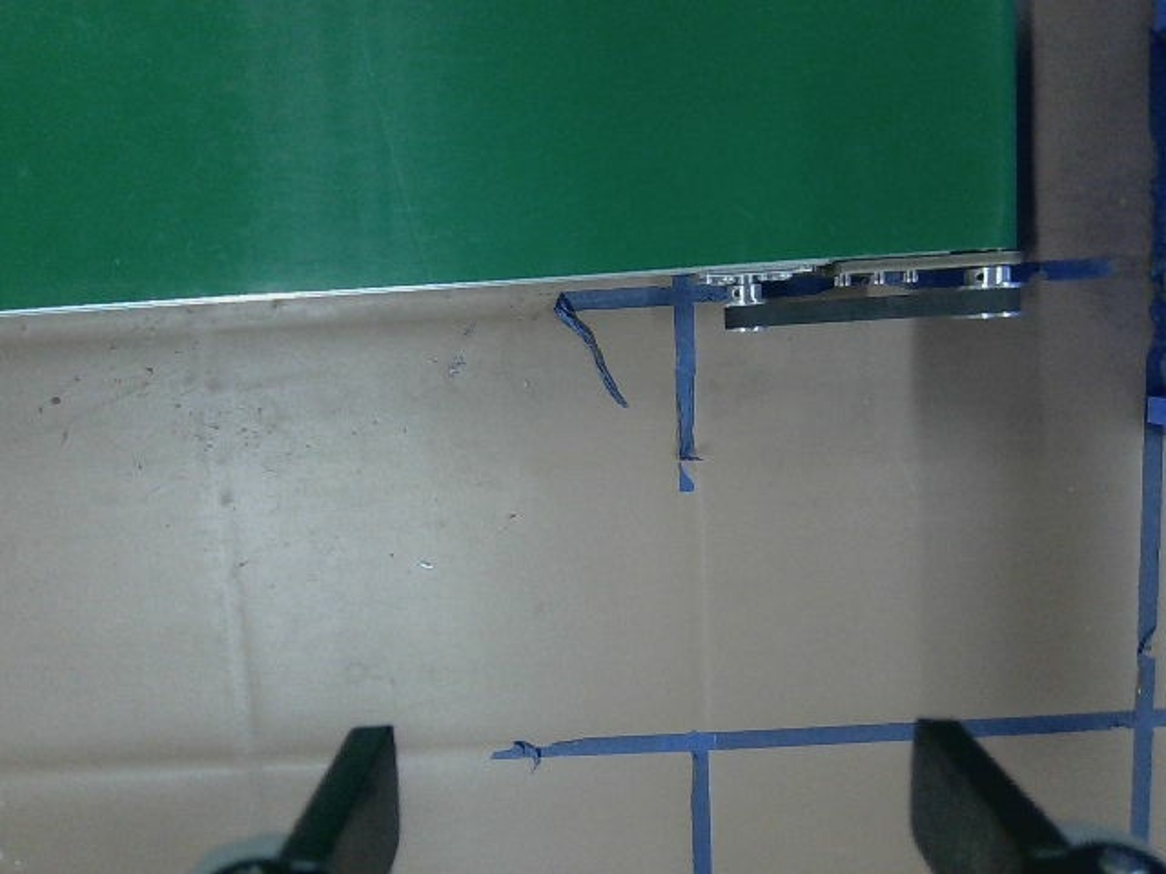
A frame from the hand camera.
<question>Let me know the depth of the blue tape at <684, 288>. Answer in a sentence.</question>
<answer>The distance from the camera to the blue tape at <684, 288> is 42.9cm.</answer>
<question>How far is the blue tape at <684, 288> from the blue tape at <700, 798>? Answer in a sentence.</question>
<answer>Measured in 3D, the distance from the blue tape at <684, 288> to the blue tape at <700, 798> is 27.5cm.</answer>
